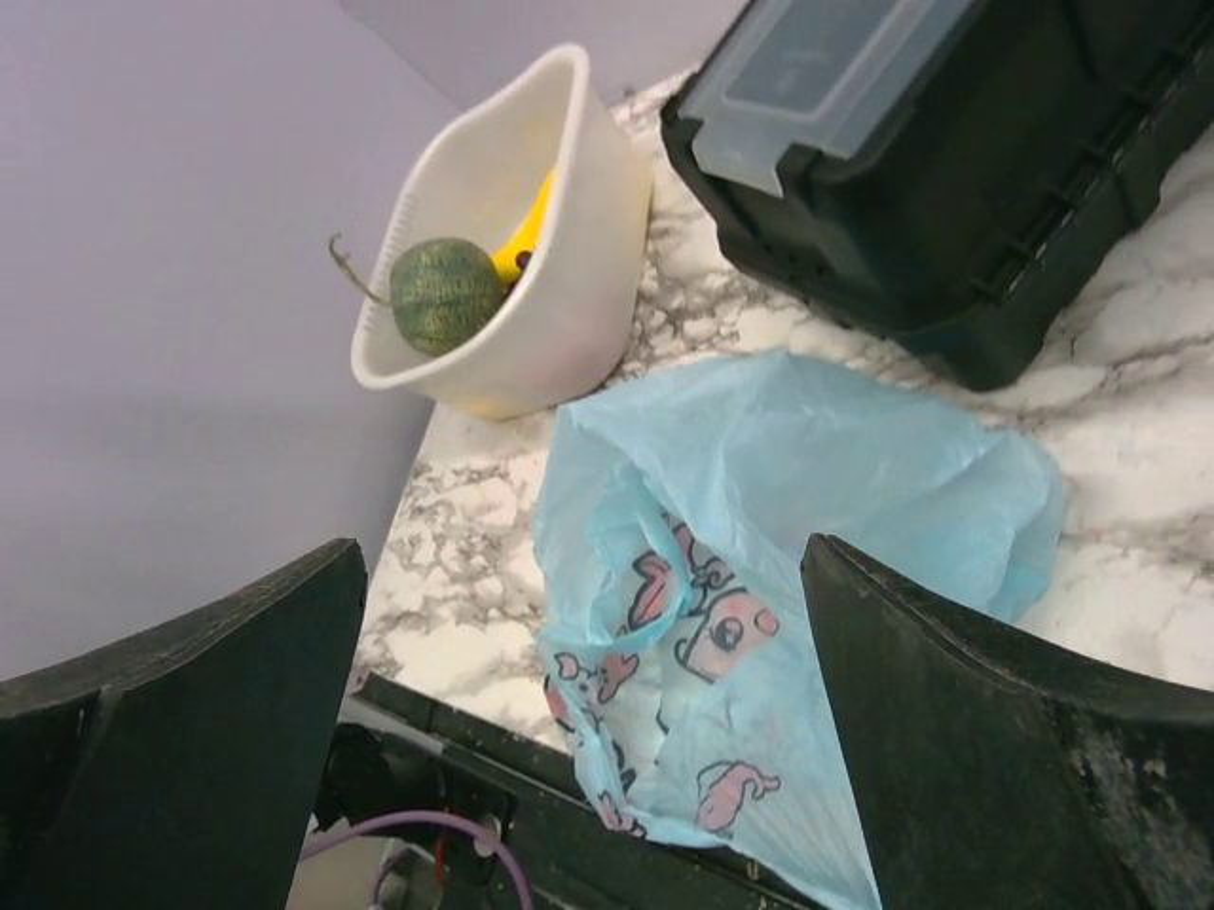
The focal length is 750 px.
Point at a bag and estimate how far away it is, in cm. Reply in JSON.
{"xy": [693, 478], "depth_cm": 35.8}
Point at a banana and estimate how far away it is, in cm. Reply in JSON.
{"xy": [520, 237], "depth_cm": 83.0}
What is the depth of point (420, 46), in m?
0.91
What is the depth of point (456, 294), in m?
0.70
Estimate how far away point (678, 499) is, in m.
0.36
